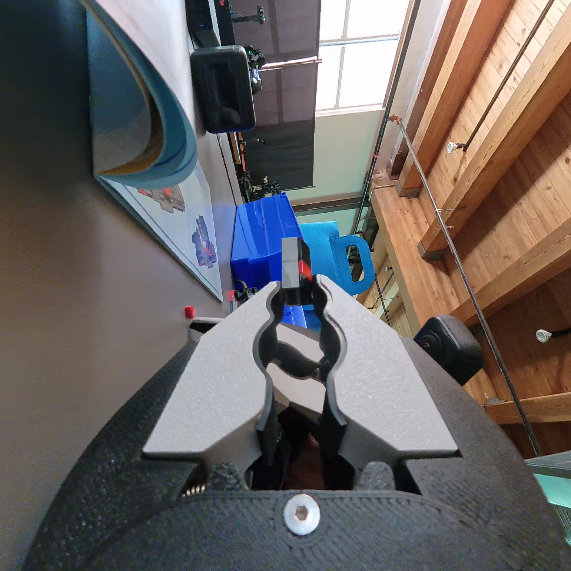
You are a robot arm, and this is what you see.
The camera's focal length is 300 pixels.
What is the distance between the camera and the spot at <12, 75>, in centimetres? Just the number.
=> 8.0
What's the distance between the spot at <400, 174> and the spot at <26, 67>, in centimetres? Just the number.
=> 555.2
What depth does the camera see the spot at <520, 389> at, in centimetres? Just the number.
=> 308.6
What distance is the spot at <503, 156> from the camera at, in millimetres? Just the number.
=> 2932
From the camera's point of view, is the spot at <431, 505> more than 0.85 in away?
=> Yes
